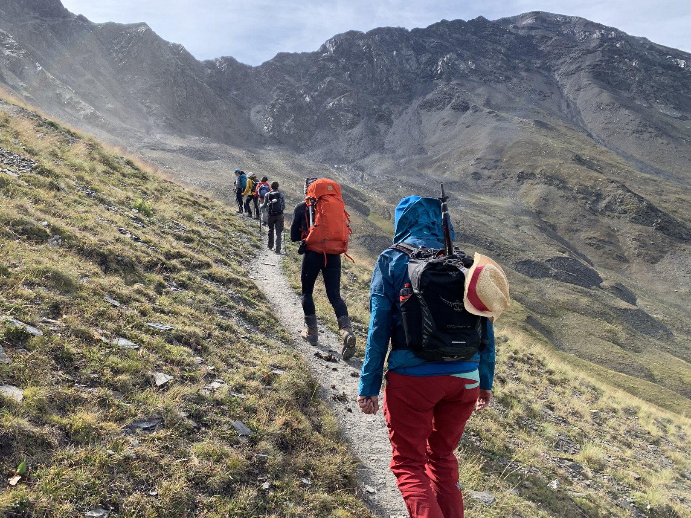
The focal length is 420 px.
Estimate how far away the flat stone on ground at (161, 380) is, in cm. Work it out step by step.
Edge pixels: (153, 378), (173, 378)
Real span ≈ 23.7 cm
Apparent span = 173 − 153 = 20 px
Depth = focal length × real span ÷ apparent span = 420 × 23.7 ÷ 20 = 497.7 cm
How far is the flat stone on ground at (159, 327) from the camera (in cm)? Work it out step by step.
Edge pixels: (146, 323), (172, 329)
Real span ≈ 38.2 cm
Apparent span = √((172 − 146)² + (329 − 323)²) = 27 px
Depth = focal length × real span ÷ apparent span = 420 × 38.2 ÷ 27 = 594.2 cm
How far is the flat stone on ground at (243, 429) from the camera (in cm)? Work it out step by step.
Edge pixels: (233, 421), (250, 436)
Real span ≈ 25.3 cm
Apparent span = √((250 − 233)² + (436 − 421)²) = 23 px
Depth = focal length × real span ÷ apparent span = 420 × 25.3 ÷ 23 = 462.0 cm
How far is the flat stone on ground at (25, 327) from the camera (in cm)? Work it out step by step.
Edge pixels: (7, 320), (42, 334)
Real span ≈ 41.2 cm
Apparent span = √((42 − 7)² + (334 − 320)²) = 38 px
Depth = focal length × real span ÷ apparent span = 420 × 41.2 ÷ 38 = 455.4 cm
